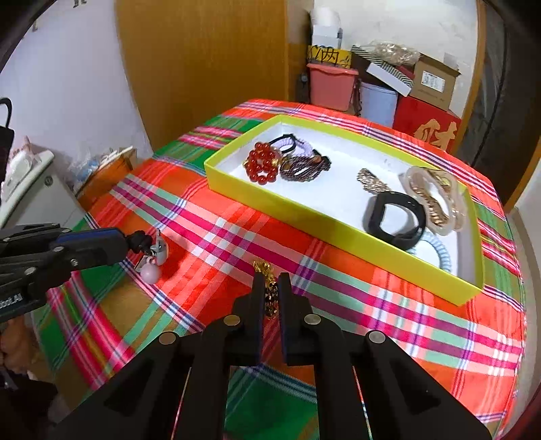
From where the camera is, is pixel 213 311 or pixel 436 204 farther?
pixel 436 204

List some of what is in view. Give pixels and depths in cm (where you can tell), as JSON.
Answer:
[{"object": "small gold chain", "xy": [267, 270]}, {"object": "shallow yellow tray", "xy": [338, 233], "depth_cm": 15.0}, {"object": "black-corded pink-bead charm", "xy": [150, 267], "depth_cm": 12.1}]

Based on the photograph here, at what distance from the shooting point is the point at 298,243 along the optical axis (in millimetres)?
169

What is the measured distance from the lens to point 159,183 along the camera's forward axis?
22.7 centimetres

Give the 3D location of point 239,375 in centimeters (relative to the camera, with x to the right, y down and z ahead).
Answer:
(-1.9, 9.4, 10.7)

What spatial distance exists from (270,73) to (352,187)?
59.8 cm

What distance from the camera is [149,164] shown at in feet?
0.853

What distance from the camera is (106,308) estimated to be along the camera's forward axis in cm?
13.0

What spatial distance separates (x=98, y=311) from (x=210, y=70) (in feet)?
2.639

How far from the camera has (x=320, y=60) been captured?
0.661 metres

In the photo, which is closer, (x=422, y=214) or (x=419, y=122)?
(x=422, y=214)

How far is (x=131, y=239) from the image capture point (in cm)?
11.7

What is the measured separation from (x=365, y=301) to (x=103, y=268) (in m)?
0.235

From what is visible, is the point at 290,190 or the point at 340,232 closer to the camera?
the point at 340,232

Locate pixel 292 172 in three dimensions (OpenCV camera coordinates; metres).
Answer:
(0.025, -0.057, 0.214)

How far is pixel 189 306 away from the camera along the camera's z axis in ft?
0.450

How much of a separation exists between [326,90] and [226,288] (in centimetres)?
91.3

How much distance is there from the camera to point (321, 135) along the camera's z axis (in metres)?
0.254
